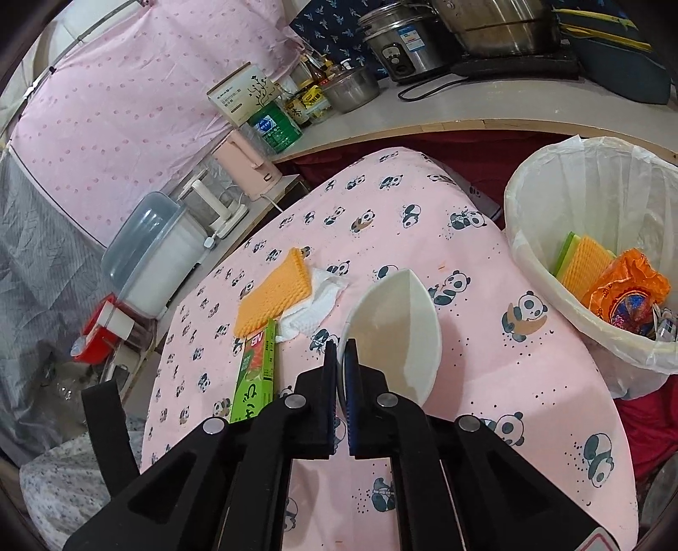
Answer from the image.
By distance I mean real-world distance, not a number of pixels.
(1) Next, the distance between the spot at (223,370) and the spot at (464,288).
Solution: About 12.0 inches
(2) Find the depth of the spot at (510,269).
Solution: About 6.6 inches
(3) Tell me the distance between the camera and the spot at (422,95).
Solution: About 17.2 inches
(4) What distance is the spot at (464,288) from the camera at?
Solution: About 7.3 inches
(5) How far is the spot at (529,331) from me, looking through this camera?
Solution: About 5.3 inches
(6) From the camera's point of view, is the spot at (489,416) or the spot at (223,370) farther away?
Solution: The spot at (223,370)
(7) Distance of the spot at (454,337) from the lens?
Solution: About 6.7 inches
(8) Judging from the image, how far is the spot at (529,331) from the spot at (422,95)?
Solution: About 21.0 inches
